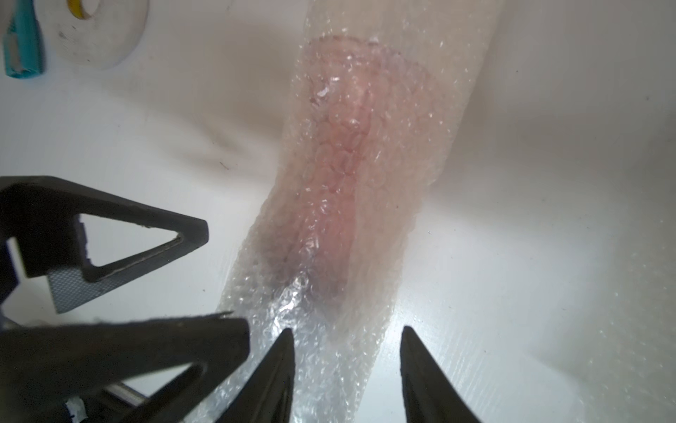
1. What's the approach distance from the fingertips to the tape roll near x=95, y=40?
22.8cm
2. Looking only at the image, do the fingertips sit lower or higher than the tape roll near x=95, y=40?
Lower
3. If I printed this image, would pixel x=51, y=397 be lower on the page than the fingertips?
Yes
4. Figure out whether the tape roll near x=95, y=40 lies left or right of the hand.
Left
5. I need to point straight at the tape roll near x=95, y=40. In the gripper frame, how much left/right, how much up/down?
Left: 26.0cm, up: 12.3cm
